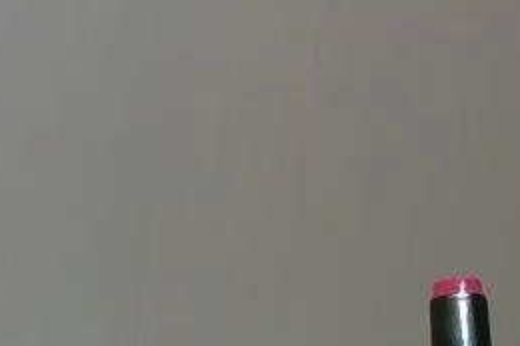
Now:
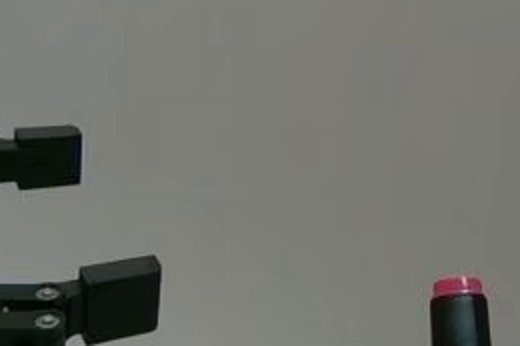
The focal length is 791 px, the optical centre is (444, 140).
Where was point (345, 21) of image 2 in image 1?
out of view
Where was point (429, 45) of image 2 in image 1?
out of view
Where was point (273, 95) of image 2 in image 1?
out of view
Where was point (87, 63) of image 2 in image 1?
out of view
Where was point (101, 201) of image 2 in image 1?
out of view
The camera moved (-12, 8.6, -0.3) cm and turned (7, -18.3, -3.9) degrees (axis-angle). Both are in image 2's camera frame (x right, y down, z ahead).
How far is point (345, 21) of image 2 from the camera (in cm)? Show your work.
In image 1: out of view, so can't triangulate
Depth by eye: about 37.9 cm
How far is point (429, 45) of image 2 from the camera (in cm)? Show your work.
In image 1: out of view, so can't triangulate
Depth by eye: about 36.5 cm
